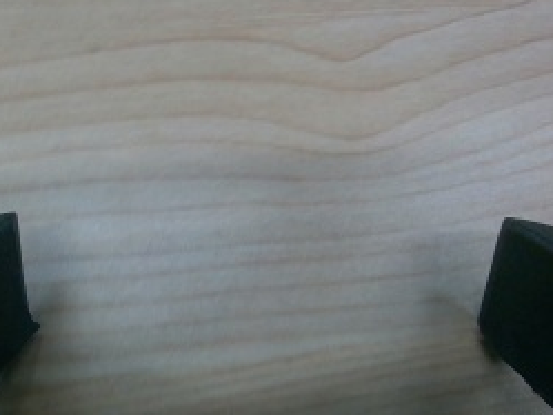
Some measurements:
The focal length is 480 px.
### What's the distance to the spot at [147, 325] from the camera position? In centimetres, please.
10.0 centimetres

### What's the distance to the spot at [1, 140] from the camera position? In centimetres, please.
11.4 centimetres

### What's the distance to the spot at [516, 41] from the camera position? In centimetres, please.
14.6 centimetres

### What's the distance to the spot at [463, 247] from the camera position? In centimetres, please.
11.7 centimetres

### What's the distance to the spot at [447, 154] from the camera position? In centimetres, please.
12.8 centimetres

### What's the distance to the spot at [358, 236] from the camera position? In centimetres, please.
11.5 centimetres

